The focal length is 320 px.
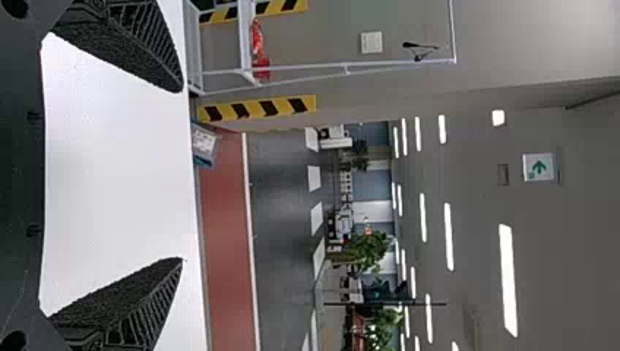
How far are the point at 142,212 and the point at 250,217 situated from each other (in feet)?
9.306

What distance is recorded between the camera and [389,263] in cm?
1034.6

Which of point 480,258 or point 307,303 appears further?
point 307,303

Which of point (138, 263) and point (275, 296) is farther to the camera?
point (275, 296)

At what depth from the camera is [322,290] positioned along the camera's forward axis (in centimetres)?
647.2

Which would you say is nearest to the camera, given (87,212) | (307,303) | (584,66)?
(87,212)

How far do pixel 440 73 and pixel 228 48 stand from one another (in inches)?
51.57

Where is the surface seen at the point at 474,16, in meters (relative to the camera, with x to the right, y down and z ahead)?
(0.941, -0.902, 1.797)

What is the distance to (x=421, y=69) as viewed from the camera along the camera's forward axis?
184.9cm

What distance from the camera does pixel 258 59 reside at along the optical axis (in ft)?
5.874

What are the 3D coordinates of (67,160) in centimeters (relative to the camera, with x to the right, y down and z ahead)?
(-19.7, -1.1, 25.4)

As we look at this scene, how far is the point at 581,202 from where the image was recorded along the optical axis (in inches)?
93.25

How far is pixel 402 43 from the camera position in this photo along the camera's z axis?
1862 mm

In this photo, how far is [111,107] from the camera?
0.990 ft

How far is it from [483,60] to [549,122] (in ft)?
4.629

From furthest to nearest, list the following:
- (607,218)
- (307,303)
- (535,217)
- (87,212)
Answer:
(307,303) > (535,217) > (607,218) > (87,212)

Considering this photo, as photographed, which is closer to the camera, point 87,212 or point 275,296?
point 87,212

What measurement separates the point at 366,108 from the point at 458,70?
0.588 metres

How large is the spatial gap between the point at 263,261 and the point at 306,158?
330.7 cm

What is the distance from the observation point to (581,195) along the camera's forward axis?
236.4 cm

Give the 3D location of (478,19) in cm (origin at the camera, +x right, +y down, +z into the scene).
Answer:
(96.4, -88.3, 179.3)

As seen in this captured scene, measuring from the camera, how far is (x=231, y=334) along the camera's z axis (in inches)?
99.95

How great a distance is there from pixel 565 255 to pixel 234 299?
2.761 m
